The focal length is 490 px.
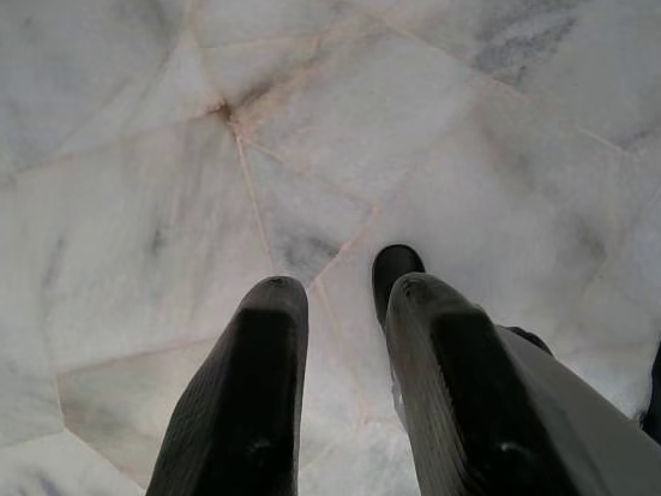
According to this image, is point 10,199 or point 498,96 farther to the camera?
point 10,199

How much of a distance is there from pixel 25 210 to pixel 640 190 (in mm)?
859

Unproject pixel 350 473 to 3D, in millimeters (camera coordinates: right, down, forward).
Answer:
(27, 304, 653)

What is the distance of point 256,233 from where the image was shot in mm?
682

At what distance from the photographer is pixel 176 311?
696mm

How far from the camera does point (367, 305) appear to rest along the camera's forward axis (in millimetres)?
656

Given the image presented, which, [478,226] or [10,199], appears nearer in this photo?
[478,226]

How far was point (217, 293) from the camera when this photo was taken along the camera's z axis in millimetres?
688

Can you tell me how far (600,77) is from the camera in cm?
63.0

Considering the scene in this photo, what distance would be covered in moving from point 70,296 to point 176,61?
382mm

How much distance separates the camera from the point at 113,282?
711mm

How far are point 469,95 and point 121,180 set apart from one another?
19.83 inches

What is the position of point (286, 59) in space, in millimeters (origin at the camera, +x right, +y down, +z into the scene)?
(-63, -262, 685)

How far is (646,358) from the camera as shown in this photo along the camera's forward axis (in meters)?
0.609

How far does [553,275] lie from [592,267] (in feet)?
0.154

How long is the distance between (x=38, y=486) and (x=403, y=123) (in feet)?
2.495

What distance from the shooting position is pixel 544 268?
24.81 inches

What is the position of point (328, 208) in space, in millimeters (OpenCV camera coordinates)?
(-4, -53, 669)

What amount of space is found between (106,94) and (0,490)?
63.1 centimetres

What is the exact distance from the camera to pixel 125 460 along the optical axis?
702 millimetres
